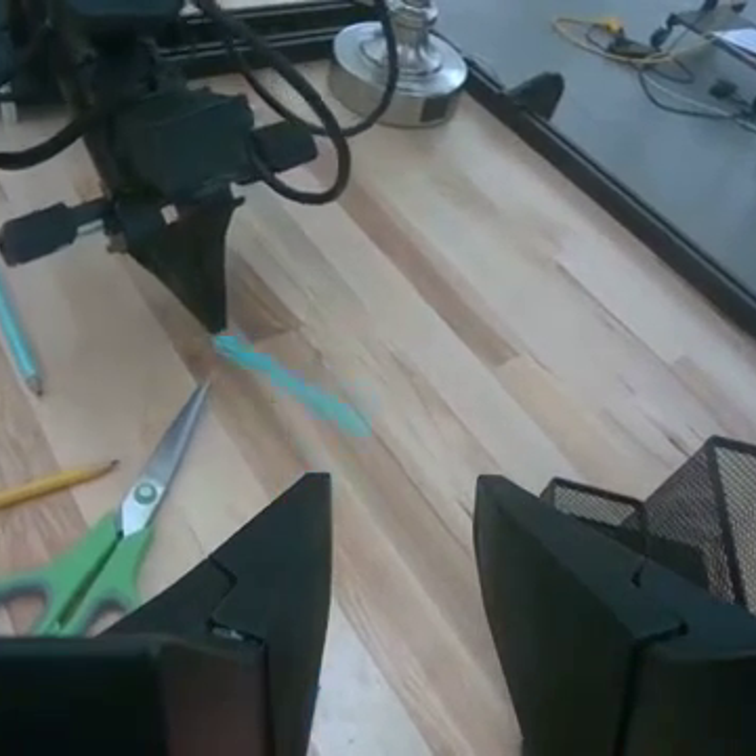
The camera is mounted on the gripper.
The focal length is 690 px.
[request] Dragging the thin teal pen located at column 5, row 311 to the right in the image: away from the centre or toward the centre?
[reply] toward the centre
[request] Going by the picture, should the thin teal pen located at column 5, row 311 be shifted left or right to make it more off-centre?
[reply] left
